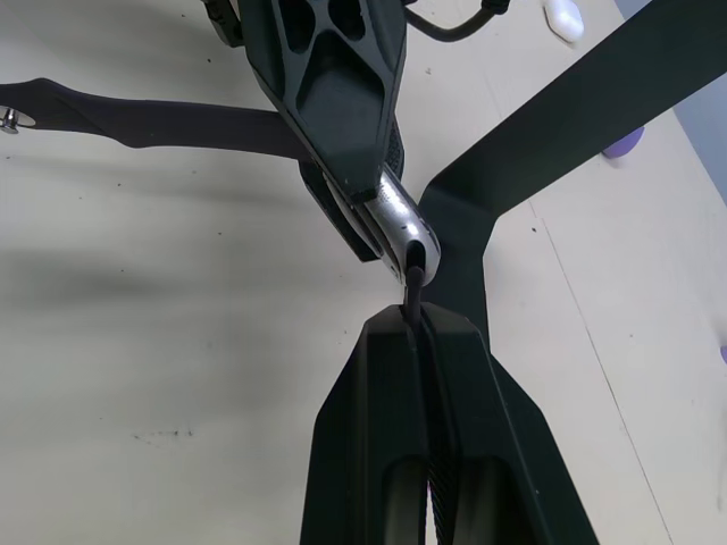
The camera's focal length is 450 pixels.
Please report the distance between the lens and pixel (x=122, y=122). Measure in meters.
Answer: About 0.097 meters.
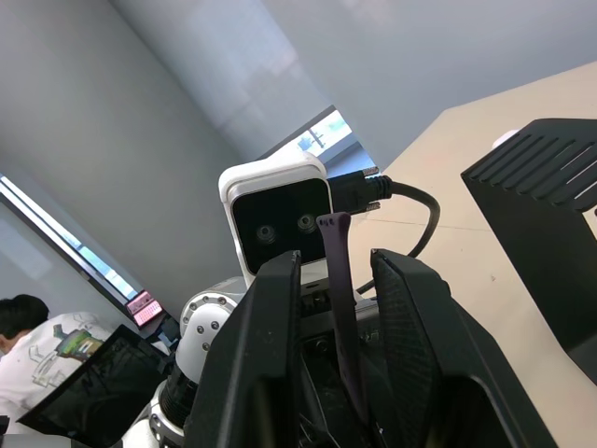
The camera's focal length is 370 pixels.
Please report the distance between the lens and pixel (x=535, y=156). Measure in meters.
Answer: About 0.166 meters.
